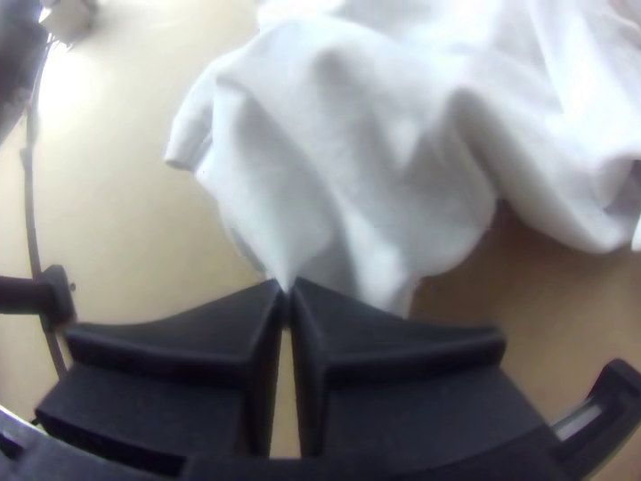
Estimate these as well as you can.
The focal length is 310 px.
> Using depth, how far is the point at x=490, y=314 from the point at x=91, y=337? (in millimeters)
160 millimeters
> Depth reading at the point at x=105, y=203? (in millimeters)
175 millimeters
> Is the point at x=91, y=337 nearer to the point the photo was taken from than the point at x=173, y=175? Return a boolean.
true
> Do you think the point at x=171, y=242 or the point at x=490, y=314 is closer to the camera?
the point at x=490, y=314
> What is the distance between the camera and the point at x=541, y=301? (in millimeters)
133 millimeters
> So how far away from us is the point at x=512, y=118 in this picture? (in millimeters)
120 millimeters
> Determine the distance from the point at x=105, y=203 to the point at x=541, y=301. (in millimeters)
280 millimeters
